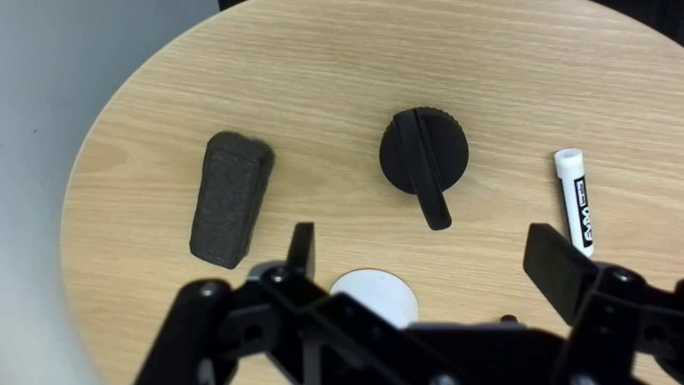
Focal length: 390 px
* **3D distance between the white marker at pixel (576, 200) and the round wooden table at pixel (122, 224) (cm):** 42
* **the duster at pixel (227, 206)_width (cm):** 5
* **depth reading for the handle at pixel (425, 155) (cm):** 27
